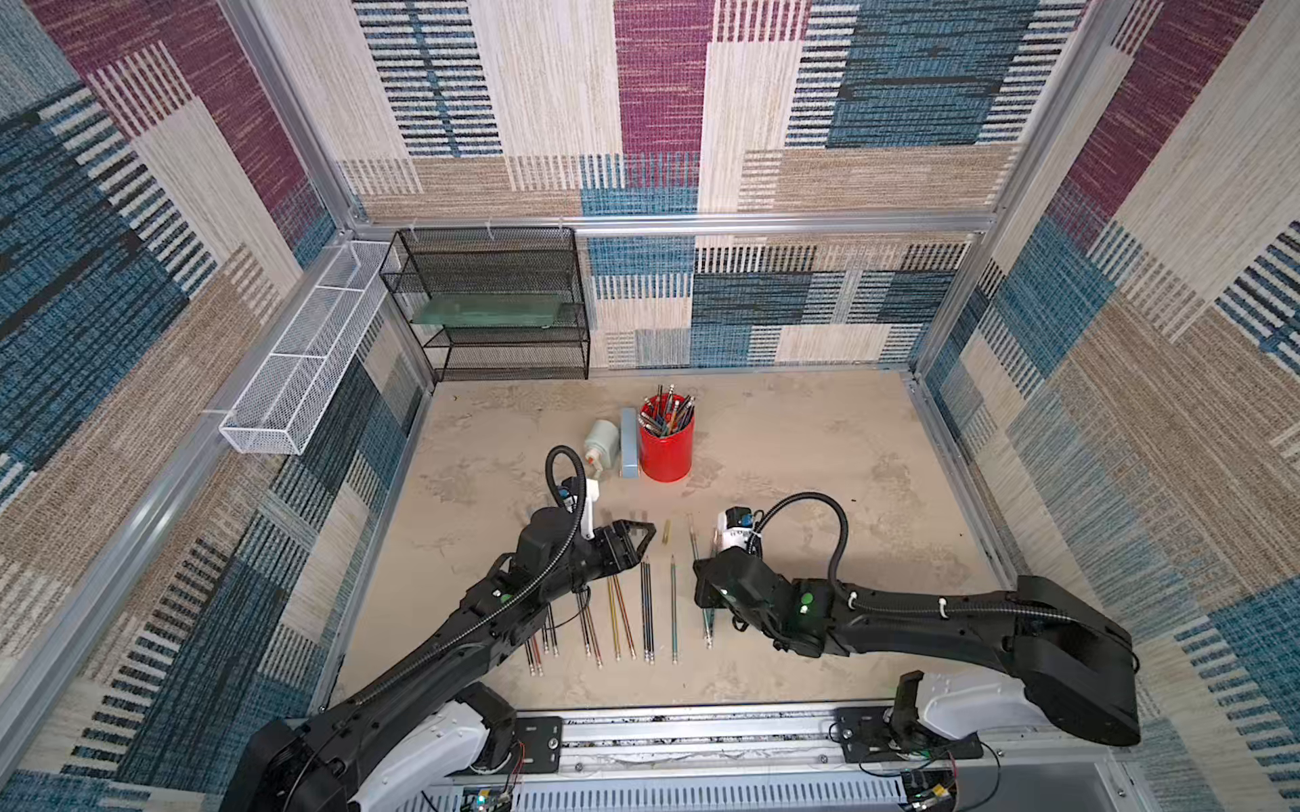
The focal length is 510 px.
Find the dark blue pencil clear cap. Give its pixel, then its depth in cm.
(644, 580), 90.6 cm
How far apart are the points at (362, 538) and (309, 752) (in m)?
0.634
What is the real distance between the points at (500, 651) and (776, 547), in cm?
55.8
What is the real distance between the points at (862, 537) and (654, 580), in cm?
39.8
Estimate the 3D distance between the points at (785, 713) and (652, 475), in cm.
47.2
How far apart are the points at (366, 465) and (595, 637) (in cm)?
56.3
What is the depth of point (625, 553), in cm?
70.5
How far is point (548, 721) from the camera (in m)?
0.766
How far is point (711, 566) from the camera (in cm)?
65.7
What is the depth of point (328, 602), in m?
0.887
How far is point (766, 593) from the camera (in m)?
0.620
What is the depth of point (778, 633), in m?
0.616
